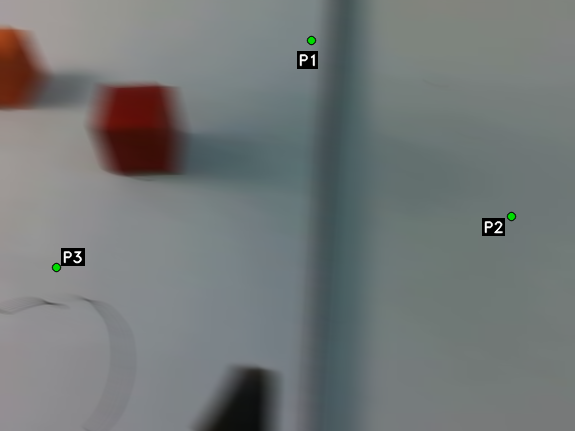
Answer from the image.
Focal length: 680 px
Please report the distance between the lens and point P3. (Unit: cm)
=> Looks like 49 cm.
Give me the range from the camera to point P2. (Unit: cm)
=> Somewhere near 49 cm.
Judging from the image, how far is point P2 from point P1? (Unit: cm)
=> They're about 27 cm apart.
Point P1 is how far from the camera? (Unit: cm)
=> Approximately 65 cm.
